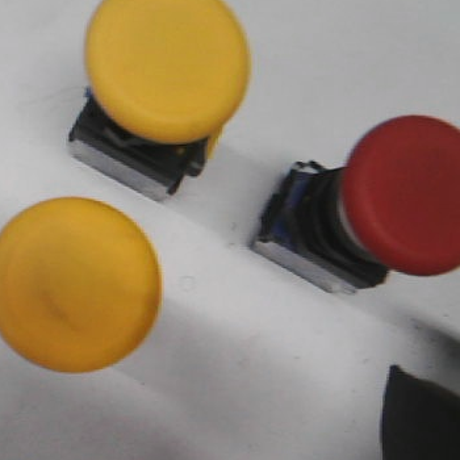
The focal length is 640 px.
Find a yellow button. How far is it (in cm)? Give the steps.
Location: (70, 274)
Endpoints: (10, 222), (134, 346)
Span in pixels = √((134 − 10)² + (346 − 222)²) = 175 px
Real span ≈ 3.8 cm
Depth = focal length × real span ÷ span in pixels = 640 × 3.8 ÷ 175 = 13.9 cm
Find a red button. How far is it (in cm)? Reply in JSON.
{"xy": [418, 187], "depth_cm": 15.3}
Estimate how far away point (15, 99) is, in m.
0.214
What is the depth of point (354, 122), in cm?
23.3
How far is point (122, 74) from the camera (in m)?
0.143
